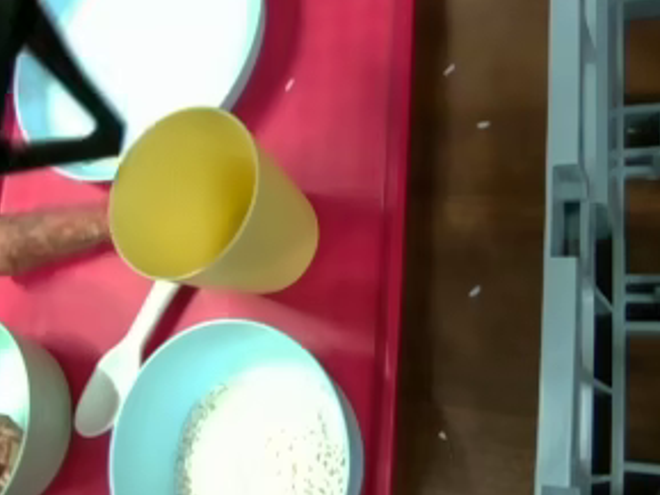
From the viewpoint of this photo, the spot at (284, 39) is 41cm away.
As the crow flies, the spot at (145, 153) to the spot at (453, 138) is 14cm.
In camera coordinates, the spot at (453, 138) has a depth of 36cm.
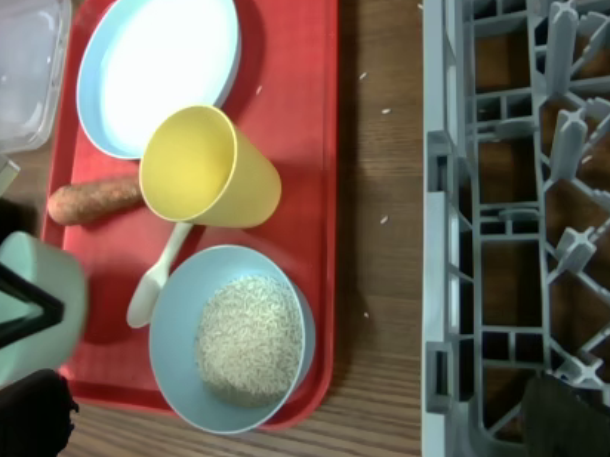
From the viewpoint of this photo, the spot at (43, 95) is 51cm away.
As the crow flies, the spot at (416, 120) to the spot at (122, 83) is 29cm.
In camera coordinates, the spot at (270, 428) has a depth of 32cm.
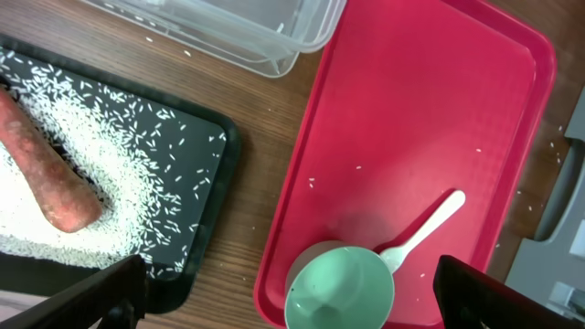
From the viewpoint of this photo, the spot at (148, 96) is 27cm away.
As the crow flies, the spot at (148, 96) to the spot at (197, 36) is 7cm.
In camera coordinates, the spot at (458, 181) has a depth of 37cm.
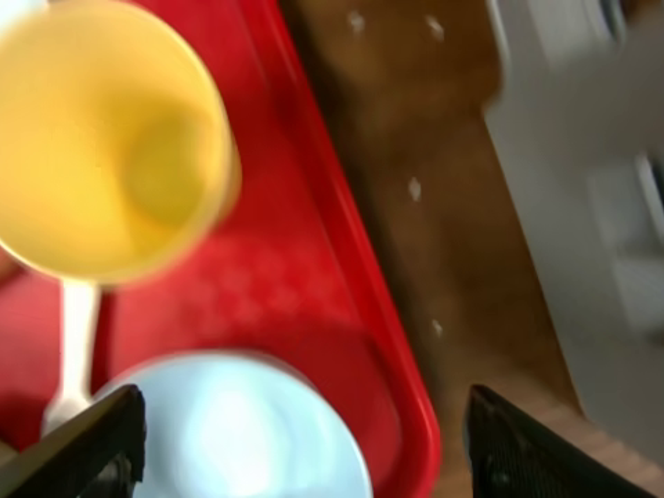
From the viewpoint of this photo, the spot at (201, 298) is 21cm away.
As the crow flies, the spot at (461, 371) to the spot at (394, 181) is 9cm.
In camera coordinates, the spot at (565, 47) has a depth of 14cm.
